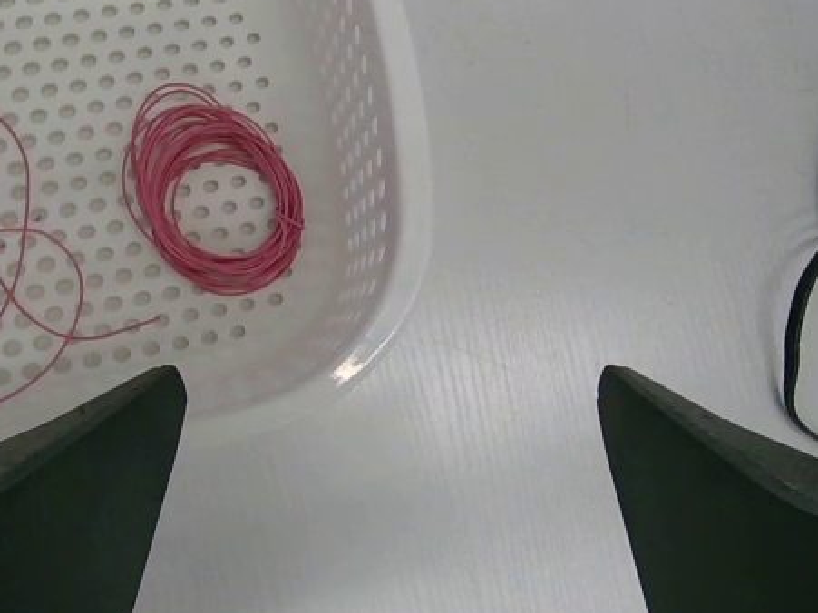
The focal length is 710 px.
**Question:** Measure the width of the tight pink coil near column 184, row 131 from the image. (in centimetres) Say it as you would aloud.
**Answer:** six centimetres

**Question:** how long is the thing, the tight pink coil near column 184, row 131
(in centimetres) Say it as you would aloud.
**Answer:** ten centimetres

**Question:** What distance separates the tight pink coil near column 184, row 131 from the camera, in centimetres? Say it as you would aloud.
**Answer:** thirty centimetres

